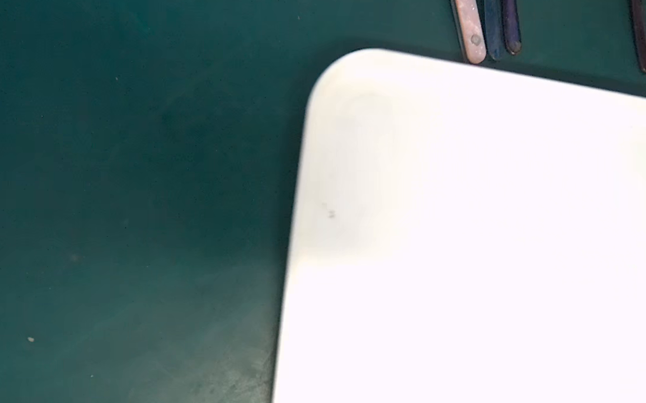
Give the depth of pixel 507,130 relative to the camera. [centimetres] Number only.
24.6
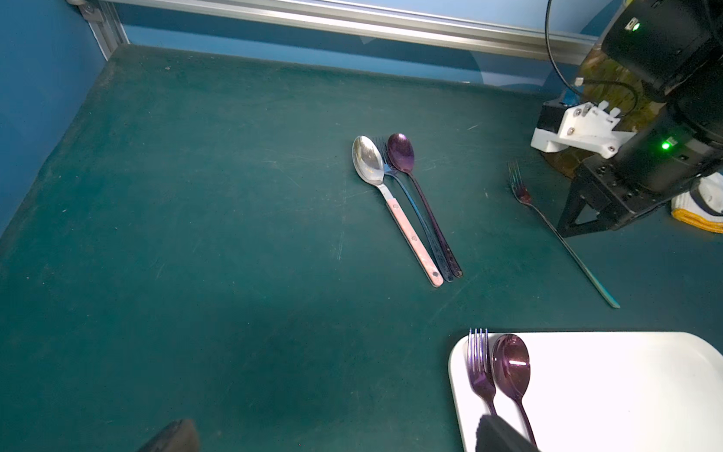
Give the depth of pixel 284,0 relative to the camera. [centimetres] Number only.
42.3
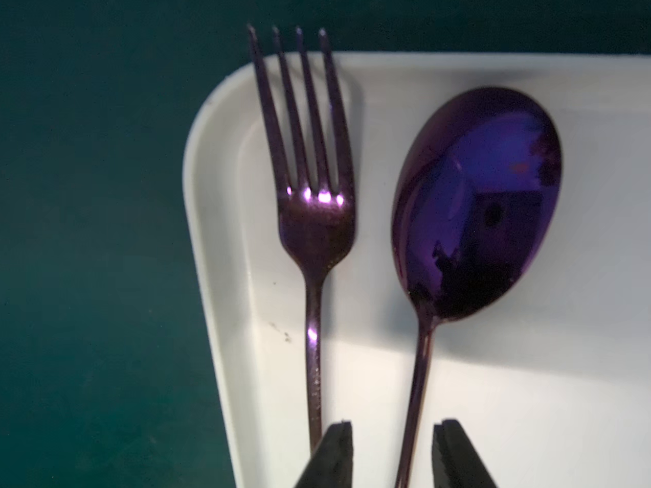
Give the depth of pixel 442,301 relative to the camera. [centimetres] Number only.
8.7
